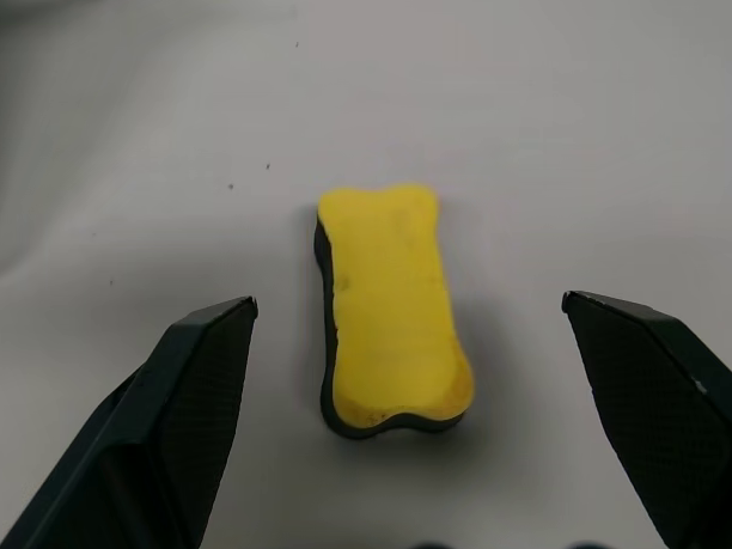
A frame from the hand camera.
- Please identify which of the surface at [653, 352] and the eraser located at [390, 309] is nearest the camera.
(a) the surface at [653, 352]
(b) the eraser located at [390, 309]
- (a) the surface at [653, 352]
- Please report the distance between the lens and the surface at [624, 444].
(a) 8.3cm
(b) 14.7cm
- (a) 8.3cm
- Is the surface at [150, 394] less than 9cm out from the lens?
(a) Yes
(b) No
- (a) Yes
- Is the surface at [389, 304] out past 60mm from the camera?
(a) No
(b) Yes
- (b) Yes
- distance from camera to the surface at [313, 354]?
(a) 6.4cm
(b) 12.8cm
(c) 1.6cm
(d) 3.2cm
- (b) 12.8cm
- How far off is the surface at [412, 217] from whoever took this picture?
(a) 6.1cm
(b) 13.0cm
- (b) 13.0cm
